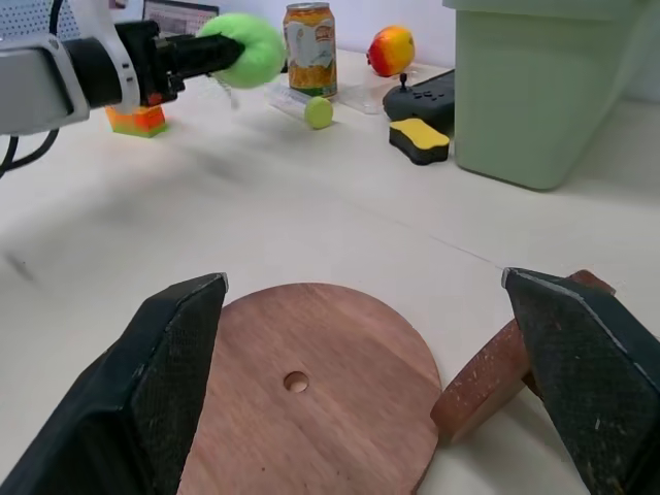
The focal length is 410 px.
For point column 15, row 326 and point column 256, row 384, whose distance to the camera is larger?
point column 15, row 326
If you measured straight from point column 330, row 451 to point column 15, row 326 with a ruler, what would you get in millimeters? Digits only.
219
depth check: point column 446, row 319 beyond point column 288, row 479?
Yes
